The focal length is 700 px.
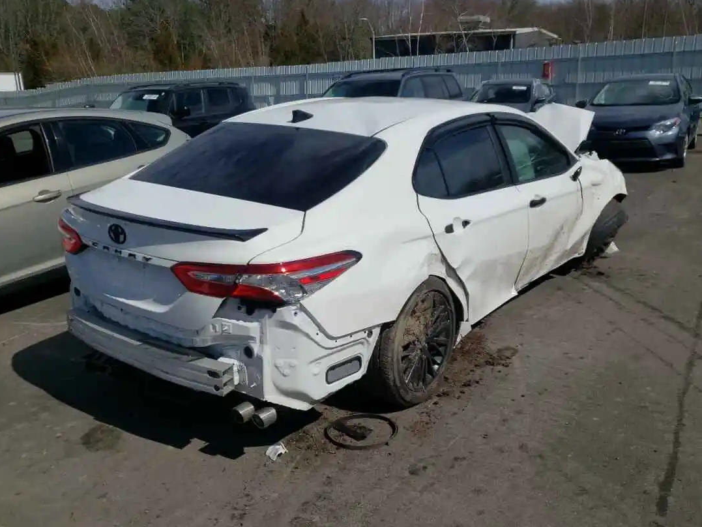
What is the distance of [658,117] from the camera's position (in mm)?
11564

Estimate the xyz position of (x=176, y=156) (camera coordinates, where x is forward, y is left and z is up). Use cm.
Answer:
(443, 109, 67)

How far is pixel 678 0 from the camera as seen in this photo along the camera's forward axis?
53236 millimetres

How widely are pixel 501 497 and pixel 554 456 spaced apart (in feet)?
1.59

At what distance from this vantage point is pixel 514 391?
14.1 ft

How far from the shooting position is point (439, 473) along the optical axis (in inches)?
137

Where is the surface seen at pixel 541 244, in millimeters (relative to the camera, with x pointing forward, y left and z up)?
(5090, -1384, 140)

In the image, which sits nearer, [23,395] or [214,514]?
[214,514]

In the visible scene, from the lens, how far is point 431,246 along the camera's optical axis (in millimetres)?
3896

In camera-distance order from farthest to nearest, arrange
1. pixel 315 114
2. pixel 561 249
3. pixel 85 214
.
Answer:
pixel 561 249 → pixel 315 114 → pixel 85 214

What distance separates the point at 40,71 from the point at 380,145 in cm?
4304

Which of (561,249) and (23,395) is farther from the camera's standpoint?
(561,249)

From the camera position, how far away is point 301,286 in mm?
3203

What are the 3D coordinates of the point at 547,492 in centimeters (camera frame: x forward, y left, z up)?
(330, -93, -108)

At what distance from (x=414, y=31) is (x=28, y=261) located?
51.1m

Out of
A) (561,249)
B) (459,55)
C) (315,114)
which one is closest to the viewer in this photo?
(315,114)

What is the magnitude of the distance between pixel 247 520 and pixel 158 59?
128 feet

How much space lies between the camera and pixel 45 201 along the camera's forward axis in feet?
18.8

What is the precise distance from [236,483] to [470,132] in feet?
8.66

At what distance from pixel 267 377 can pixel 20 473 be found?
4.72 ft

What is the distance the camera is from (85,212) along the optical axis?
12.6 feet

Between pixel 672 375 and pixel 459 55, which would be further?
pixel 459 55

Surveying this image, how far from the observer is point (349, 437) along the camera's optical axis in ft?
12.5
